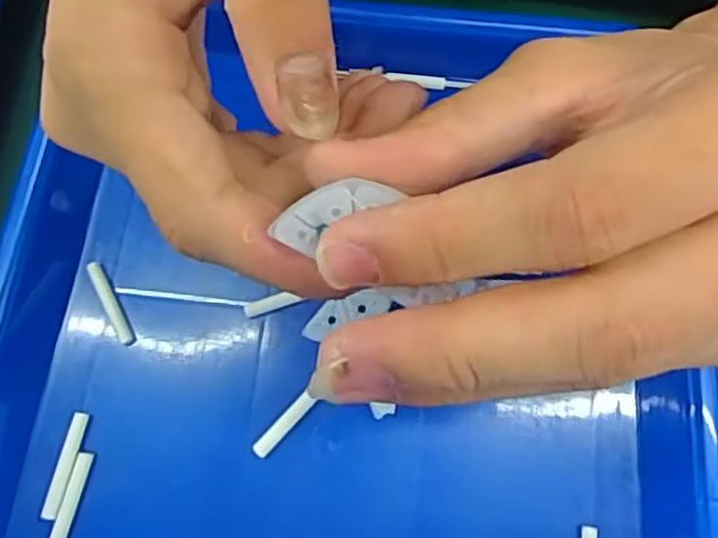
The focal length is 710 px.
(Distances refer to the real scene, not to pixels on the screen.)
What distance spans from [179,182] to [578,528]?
18.9 centimetres

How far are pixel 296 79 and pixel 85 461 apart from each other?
17.9 cm

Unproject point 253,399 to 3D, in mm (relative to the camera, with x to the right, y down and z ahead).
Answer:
(-38, 44, 270)

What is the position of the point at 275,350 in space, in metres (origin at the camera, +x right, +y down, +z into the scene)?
(-0.030, 0.027, 0.271)

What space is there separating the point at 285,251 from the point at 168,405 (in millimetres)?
145

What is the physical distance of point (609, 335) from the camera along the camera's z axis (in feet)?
0.403

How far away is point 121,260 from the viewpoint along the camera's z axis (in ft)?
0.926

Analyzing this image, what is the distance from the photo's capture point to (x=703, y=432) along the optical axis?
24.1 cm

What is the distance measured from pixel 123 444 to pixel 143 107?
162mm

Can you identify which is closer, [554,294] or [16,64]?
[554,294]

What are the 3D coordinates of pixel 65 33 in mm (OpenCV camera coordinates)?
(-62, -50, 145)

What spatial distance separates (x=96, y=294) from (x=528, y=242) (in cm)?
20.2

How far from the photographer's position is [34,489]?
263 millimetres

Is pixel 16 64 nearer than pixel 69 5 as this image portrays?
No

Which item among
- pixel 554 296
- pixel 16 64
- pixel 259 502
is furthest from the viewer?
pixel 16 64

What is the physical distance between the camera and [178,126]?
145 mm

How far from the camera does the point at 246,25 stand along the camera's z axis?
0.470 feet

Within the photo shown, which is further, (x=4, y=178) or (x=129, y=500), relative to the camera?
(x=4, y=178)

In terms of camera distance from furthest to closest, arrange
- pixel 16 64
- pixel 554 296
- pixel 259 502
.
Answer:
pixel 16 64, pixel 259 502, pixel 554 296

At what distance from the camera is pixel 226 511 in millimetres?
264

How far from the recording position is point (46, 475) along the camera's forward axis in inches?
10.43

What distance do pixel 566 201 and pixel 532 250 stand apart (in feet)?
0.035

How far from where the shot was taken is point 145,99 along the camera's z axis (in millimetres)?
143
